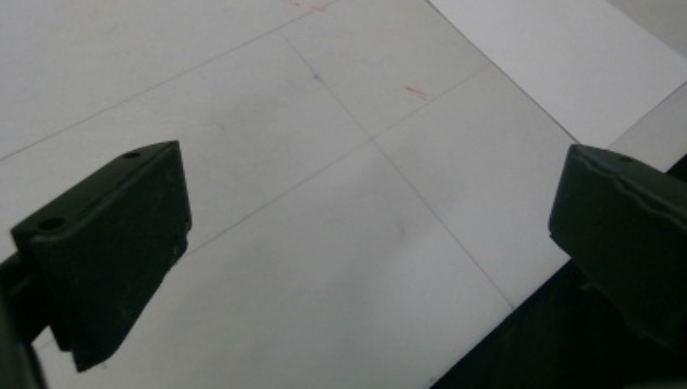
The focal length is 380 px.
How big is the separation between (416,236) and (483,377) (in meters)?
0.066

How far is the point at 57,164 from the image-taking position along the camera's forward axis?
18.6 cm

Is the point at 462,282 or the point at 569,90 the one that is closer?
the point at 462,282

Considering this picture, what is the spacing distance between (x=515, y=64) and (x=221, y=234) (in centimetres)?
19.5

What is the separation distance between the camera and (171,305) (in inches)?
6.52

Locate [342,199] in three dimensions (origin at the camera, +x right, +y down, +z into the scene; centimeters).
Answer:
(0.0, 0.3, 18.9)

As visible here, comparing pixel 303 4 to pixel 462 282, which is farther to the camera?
pixel 303 4

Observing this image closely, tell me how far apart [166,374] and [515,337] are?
0.491ft

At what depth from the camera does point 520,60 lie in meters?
0.230

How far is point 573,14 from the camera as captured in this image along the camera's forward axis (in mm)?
248

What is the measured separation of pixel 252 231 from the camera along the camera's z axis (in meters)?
0.180

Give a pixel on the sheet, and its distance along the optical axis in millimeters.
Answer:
(561, 51), 235 millimeters

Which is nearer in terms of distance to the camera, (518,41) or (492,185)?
(492,185)

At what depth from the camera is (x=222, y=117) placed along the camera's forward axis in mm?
202

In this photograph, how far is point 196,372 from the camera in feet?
0.513

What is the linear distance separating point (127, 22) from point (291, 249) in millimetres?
169

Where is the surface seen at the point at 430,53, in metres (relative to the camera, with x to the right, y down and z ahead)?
(0.052, -0.084, 0.228)

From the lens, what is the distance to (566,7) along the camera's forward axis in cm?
25.0
